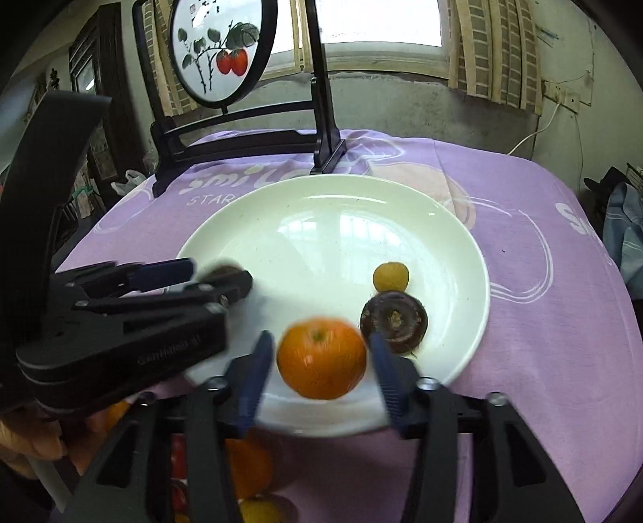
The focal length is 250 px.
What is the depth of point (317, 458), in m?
0.117
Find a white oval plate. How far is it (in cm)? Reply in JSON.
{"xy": [311, 240], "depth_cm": 23.5}
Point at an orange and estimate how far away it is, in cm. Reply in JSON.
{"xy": [320, 353], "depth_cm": 9.6}
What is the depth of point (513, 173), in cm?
28.4
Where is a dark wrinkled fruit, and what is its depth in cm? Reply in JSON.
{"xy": [394, 315], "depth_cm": 14.7}
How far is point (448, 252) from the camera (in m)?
0.190
